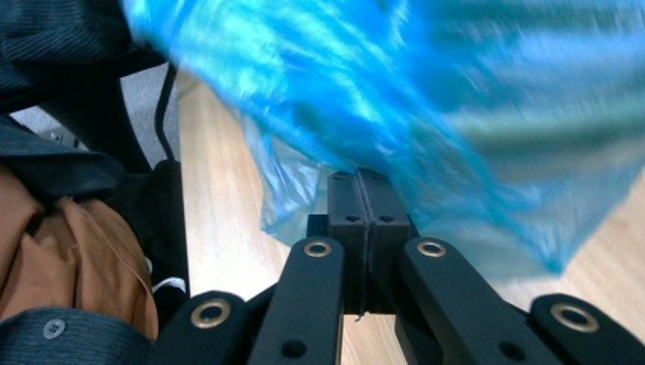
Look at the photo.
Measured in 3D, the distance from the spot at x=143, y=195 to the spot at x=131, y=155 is 19.5 cm.
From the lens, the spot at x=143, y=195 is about 35.2 cm away.
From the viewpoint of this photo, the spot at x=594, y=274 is 24.3 cm away.
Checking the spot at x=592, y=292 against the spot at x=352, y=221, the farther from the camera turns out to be the spot at x=592, y=292.
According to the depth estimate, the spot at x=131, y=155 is 50.8 cm from the camera.
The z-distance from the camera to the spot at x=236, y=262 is 28.5 cm.
